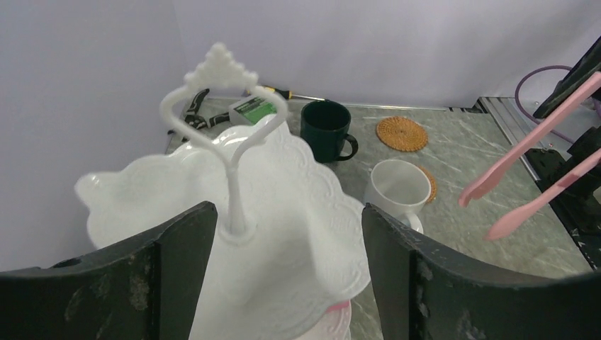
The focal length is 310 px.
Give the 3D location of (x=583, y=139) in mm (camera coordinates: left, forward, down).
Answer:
(-460, 491, -53)

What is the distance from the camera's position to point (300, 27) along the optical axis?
24.76 inches

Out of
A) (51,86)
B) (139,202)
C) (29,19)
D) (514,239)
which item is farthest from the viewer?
(514,239)

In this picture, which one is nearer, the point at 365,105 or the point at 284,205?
the point at 284,205

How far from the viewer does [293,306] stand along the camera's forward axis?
6.16 inches

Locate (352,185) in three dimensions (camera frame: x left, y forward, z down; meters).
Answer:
(-0.095, 0.550, 0.025)

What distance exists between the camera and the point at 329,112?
58.2cm

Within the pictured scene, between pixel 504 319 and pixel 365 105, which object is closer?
pixel 504 319

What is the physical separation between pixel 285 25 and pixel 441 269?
2.113 feet

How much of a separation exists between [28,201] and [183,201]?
0.20 metres

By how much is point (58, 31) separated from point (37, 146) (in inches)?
4.78

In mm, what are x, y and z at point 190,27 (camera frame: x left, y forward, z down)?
(226, 629, -298)

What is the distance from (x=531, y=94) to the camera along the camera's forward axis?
2.452 ft

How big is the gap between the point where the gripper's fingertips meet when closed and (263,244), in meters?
0.04

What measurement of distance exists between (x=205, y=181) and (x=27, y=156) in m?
0.20

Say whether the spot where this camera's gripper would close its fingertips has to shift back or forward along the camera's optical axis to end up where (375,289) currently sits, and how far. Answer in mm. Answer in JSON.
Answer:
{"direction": "back", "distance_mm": 27}

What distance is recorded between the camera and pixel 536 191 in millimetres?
566

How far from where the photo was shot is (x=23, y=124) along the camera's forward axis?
273 millimetres

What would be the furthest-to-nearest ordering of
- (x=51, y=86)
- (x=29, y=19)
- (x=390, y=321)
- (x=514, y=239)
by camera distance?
(x=514, y=239) > (x=51, y=86) > (x=29, y=19) > (x=390, y=321)

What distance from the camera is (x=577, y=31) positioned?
0.63 meters

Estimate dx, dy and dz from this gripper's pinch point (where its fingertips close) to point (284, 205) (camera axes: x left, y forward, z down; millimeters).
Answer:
(4, 48, 4)

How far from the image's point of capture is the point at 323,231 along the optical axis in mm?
186

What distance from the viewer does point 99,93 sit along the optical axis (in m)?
0.38

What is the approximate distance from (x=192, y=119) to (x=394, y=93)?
0.48 m

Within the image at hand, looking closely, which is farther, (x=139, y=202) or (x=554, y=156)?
(x=554, y=156)

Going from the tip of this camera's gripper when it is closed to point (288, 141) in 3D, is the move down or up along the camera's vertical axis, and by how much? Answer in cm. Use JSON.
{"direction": "up", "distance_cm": 4.0}

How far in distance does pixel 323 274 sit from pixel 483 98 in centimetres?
77.2
